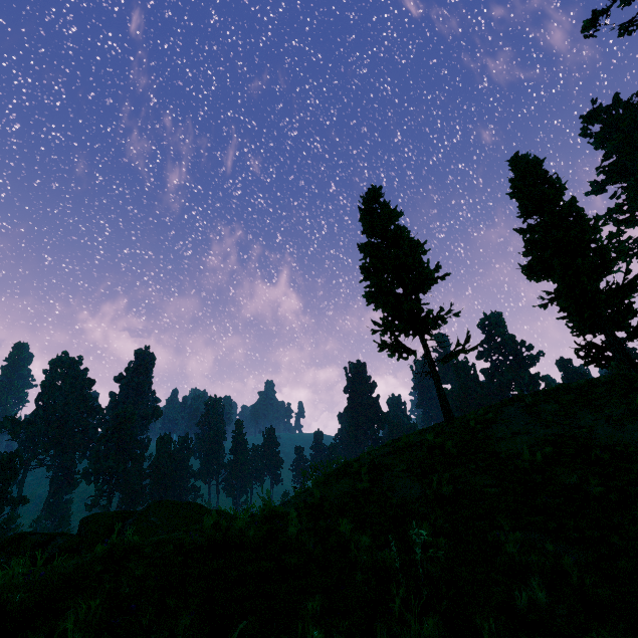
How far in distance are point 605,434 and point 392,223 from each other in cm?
1625

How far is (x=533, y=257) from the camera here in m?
20.1

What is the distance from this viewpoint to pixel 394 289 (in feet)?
60.4

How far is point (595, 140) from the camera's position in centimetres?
5548

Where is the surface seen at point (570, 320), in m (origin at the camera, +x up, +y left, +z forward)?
(-0.07, -20.12, 25.72)

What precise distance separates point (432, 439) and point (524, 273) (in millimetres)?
14792

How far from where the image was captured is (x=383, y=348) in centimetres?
1787

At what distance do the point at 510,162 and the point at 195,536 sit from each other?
90.7 feet

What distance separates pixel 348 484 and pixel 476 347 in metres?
10.2

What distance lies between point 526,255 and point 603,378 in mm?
11348

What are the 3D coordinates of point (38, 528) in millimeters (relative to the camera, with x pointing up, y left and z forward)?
(-51530, 68809, 79156)

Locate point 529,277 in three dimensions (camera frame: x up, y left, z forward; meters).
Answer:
(2.57, -13.11, 19.94)

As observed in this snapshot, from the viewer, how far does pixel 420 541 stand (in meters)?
3.32

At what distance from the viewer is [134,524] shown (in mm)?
9341

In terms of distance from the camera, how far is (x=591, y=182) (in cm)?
5528

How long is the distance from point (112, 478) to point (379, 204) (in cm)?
9206

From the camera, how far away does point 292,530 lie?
17.5 ft

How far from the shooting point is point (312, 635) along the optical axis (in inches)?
99.8
